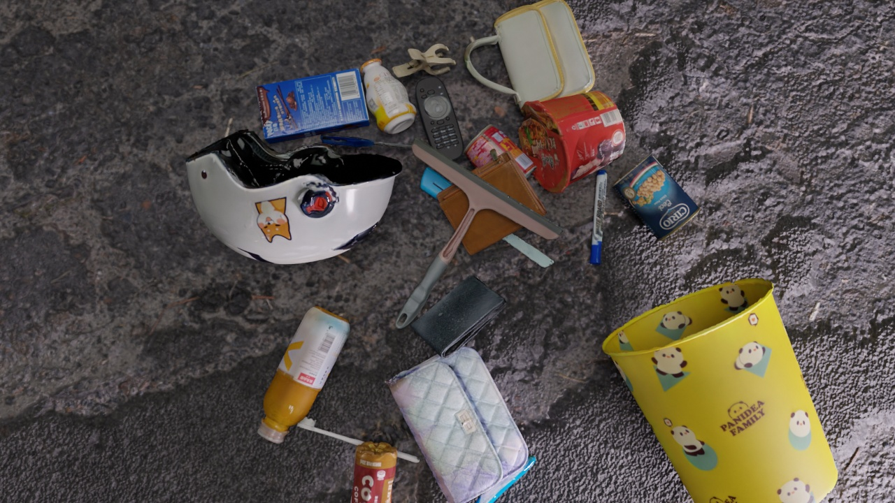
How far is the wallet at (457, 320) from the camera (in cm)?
90.7
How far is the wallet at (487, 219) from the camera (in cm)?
92.0
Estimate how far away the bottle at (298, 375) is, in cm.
88.9
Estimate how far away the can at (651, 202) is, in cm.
95.2
